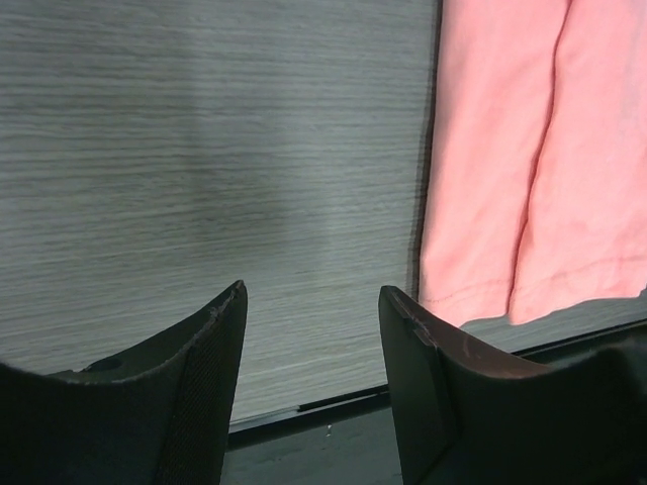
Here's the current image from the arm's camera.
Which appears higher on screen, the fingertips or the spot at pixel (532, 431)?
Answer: the fingertips
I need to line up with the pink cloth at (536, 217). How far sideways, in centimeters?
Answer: 13.1 cm to the right
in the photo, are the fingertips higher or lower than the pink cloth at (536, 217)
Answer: lower
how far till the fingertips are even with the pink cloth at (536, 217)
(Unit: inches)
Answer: 3.2 in
